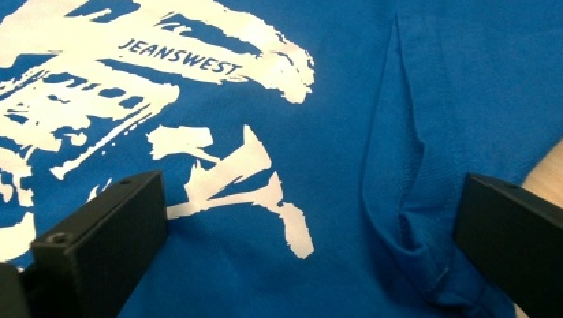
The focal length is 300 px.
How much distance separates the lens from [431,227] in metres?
0.083

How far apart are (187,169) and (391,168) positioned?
0.061m

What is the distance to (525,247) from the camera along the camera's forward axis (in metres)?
0.064

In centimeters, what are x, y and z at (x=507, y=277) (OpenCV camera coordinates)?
(5.2, 2.7, 6.8)

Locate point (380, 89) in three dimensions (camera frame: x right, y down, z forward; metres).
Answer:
(0.035, -0.025, 0.105)

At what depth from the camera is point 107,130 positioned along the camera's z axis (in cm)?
11.1

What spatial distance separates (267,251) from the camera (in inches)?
3.03

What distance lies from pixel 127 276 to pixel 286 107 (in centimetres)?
6.6

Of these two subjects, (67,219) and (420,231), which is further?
(420,231)

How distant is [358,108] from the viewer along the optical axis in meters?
0.101

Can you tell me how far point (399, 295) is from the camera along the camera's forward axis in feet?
0.247

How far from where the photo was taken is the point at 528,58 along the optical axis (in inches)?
4.72

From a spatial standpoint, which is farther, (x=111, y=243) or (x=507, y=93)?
(x=507, y=93)

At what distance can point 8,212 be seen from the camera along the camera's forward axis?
8.3 centimetres

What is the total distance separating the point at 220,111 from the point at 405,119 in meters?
0.061

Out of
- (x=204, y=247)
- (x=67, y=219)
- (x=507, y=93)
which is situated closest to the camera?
(x=67, y=219)

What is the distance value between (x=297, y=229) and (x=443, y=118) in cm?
6.1

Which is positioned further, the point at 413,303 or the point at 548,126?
the point at 548,126

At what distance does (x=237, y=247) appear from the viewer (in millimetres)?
78

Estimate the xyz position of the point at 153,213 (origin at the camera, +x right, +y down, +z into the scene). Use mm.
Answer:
(-32, 14, 75)

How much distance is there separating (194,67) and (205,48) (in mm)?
12

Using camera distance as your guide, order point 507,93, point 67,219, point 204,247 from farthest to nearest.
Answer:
point 507,93, point 204,247, point 67,219

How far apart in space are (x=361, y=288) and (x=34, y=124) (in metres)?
0.128
